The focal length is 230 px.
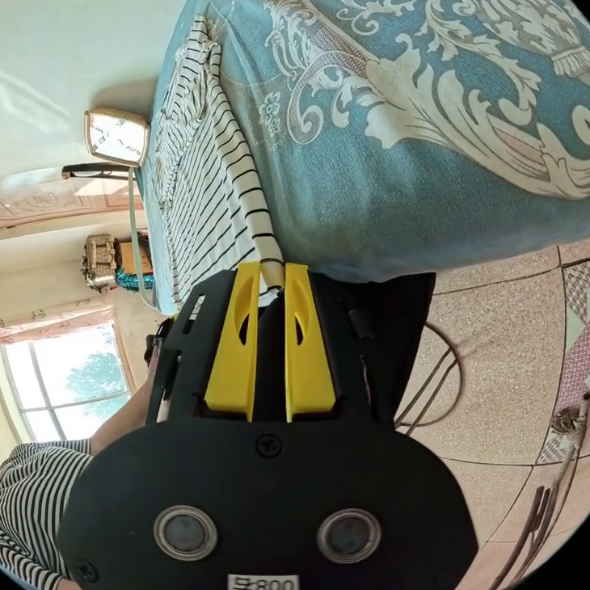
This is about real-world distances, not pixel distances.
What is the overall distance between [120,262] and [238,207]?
142.87 inches

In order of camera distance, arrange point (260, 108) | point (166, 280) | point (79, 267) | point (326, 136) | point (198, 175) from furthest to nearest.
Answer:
point (79, 267)
point (166, 280)
point (198, 175)
point (260, 108)
point (326, 136)

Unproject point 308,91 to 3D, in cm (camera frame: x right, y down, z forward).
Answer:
(2.1, -21.6, 18.2)

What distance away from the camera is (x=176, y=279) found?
79.2 centimetres

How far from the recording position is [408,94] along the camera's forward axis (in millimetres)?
112

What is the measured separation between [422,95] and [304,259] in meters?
0.19

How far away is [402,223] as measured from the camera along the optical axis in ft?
0.52

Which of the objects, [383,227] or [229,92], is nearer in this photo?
[383,227]

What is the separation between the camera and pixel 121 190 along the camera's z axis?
1923mm

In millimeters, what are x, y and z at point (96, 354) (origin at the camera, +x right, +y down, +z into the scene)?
(-3752, 1268, 3235)

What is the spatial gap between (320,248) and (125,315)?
461.5cm

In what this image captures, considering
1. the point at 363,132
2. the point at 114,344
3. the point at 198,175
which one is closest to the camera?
the point at 363,132

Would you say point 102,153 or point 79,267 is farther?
point 79,267

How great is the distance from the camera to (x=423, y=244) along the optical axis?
163 mm

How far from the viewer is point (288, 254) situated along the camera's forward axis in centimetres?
26.2

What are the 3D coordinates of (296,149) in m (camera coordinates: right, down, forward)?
(0.004, -0.157, 0.214)

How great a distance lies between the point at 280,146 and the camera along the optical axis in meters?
0.23

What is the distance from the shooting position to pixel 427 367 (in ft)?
2.89

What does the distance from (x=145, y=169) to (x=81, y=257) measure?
316.5 cm

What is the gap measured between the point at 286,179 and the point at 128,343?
4.67 meters

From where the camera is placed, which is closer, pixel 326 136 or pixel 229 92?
pixel 326 136

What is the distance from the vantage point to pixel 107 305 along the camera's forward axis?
10.495 ft

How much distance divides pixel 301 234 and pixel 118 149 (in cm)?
185.0
